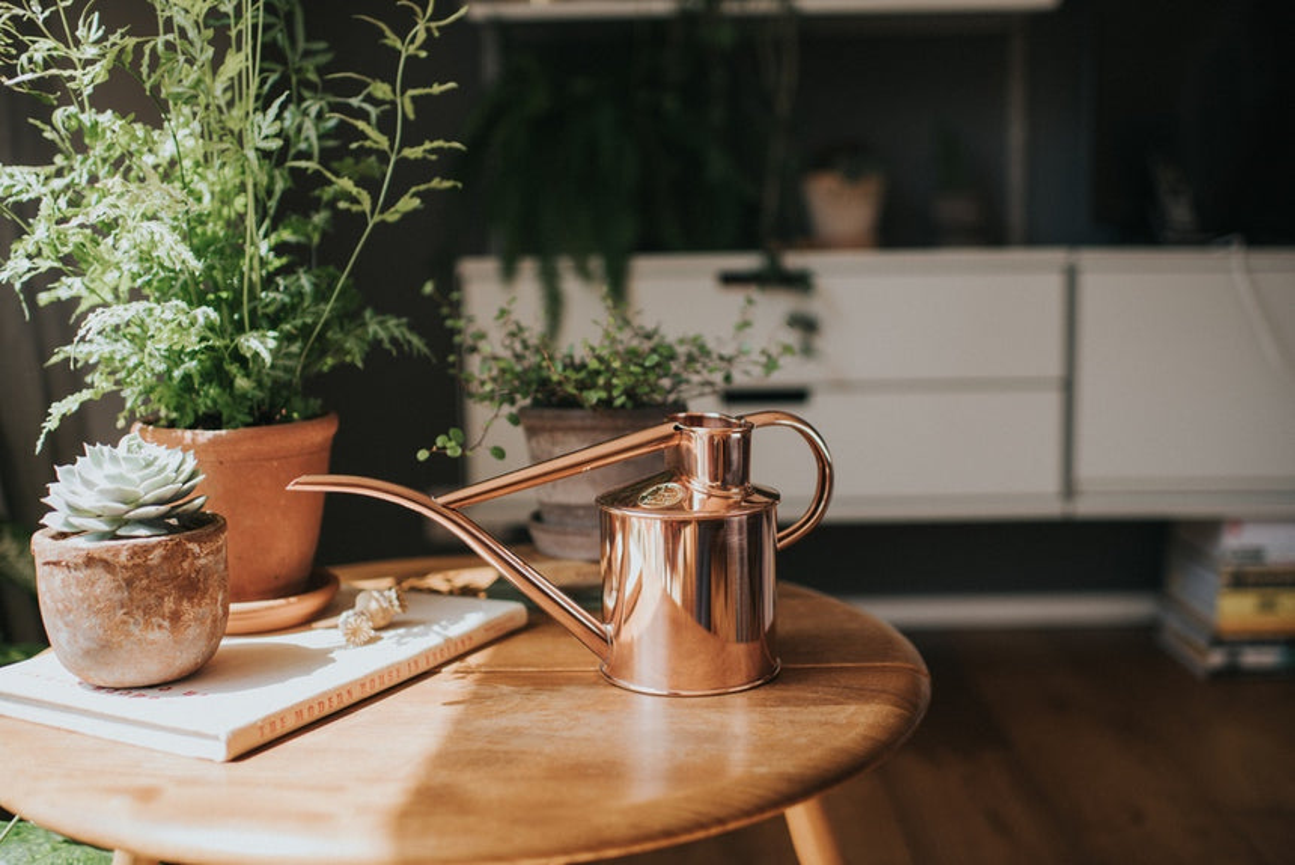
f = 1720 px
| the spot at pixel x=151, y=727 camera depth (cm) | 83.4 |
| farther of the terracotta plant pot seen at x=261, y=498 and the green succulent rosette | terracotta plant pot |
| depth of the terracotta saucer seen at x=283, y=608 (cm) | 98.6 |
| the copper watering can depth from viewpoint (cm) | 87.6 |
